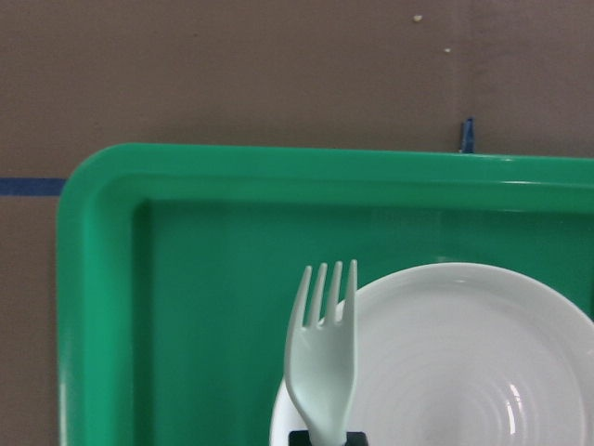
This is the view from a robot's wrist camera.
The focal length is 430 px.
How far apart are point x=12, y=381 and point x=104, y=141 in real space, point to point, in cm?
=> 13 cm
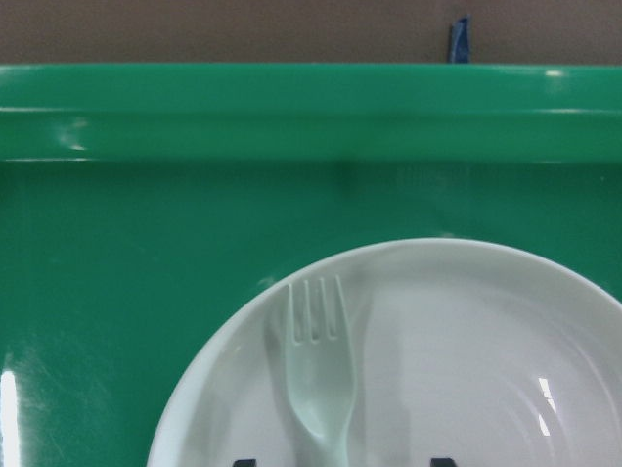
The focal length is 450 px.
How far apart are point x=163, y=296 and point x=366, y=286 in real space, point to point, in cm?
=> 7 cm
